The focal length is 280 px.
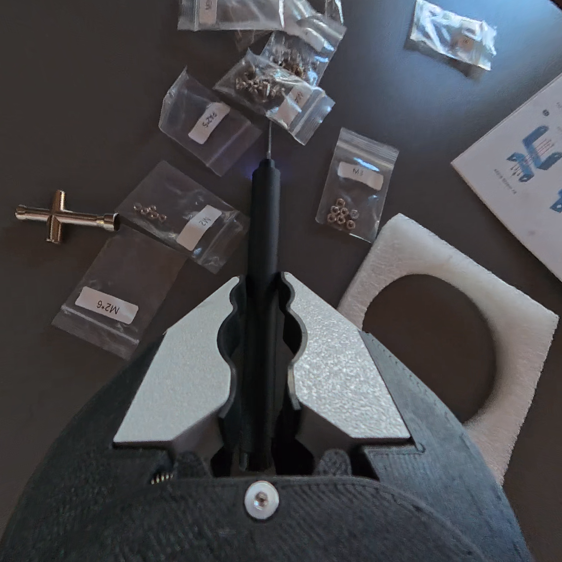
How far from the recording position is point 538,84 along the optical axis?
9.28 inches

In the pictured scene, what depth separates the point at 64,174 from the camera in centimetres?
15.0

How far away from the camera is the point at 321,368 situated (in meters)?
0.081

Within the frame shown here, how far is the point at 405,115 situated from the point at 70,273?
22.6 centimetres

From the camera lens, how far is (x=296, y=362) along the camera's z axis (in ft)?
0.272

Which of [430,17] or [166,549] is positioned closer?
[166,549]

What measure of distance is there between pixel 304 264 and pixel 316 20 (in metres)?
0.163

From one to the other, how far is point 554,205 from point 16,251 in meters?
0.328

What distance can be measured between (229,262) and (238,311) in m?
0.040

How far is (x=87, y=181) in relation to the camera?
151 millimetres

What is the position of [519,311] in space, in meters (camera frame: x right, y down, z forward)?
(0.138, 0.019, 0.173)

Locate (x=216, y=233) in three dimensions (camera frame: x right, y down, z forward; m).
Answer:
(-0.037, -0.025, 0.159)

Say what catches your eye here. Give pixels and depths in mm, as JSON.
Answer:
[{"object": "metal cross wrench", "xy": [64, 215], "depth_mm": 138}, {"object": "printed sheet", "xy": [550, 169], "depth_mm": 217}]

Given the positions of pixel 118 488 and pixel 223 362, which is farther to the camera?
pixel 223 362

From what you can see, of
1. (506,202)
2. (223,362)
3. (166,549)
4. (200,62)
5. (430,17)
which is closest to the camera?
(166,549)

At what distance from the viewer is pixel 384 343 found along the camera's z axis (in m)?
0.166

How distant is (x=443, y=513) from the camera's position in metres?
0.050

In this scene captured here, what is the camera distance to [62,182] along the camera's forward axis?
0.149 metres
